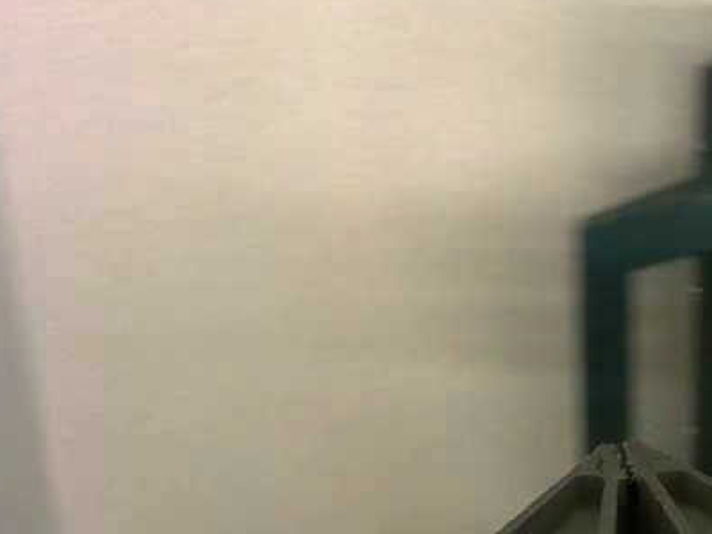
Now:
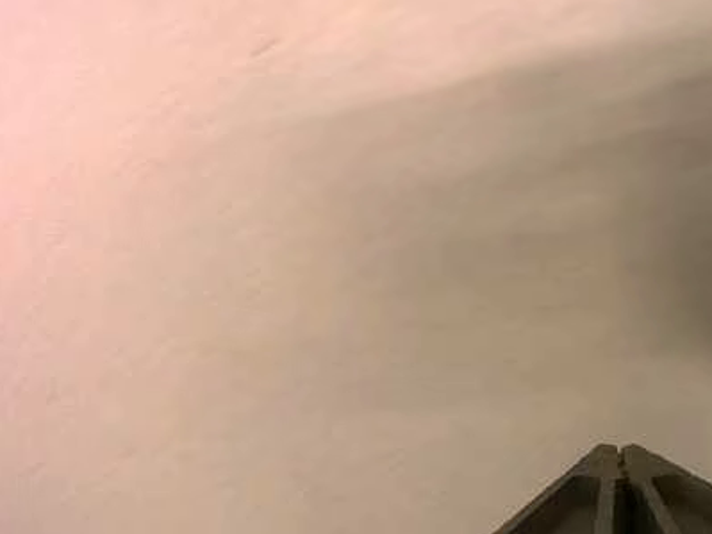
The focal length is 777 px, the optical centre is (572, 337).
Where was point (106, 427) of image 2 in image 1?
[466, 237]
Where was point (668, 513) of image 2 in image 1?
on the gripper
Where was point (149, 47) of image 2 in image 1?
out of view
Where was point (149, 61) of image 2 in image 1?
out of view
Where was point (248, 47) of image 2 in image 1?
out of view
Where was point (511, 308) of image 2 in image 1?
out of view
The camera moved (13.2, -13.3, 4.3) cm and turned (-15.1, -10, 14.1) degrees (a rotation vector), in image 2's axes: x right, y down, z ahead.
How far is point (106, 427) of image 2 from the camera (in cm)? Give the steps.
Same point in image 1: (466, 237)
Lens distortion: small
Without the rotation = (466, 237) rotated by (15.1, 10, -14.1) degrees = (551, 35)
Parallax in x = 551 − 106 = 445 px
Pixels from centre = 551 − 572 = -21 px
Depth = (focal length × move right − pixels from centre × move ahead) ÷ parallax = (777 × 13.2 − (-21) × 4.3) ÷ 445 = (10256.4 − (-90.3)) ÷ 445 = 10346.7 ÷ 445 = 23.3 cm
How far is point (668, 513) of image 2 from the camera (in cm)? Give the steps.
Same point in image 1: it moves with the camera, so can't triangulate
Depth ≈ 10.8 cm
